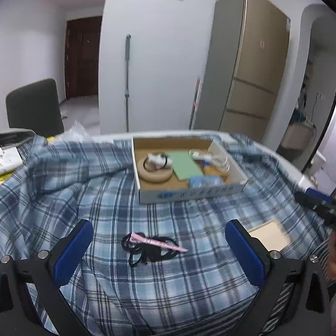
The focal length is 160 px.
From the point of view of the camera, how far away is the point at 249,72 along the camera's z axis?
877mm

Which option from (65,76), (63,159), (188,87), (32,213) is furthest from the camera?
(65,76)

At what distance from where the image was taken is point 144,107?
1.371 meters

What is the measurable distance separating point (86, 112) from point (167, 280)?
3.061 metres

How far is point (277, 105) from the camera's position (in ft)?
4.141

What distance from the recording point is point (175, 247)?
21.4 cm

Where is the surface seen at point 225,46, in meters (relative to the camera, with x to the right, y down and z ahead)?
(0.455, -0.932, 0.895)

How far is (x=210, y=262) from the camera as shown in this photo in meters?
0.211

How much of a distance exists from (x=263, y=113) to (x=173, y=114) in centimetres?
84.6

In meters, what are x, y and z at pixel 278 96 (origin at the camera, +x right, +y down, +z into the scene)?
(1.133, -0.743, 1.211)

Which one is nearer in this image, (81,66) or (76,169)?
(76,169)

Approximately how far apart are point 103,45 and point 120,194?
1287mm

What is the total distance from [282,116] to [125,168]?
5.650 feet

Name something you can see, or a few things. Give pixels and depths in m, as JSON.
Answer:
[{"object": "blue plaid shirt", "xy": [113, 197], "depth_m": 0.287}, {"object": "cardboard box", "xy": [185, 195], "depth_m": 0.295}, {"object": "dark chair", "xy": [33, 109], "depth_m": 0.625}]

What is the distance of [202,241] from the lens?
24.0cm

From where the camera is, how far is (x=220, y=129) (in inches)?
46.20

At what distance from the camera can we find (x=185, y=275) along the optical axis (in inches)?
7.51

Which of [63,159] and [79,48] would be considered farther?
[79,48]
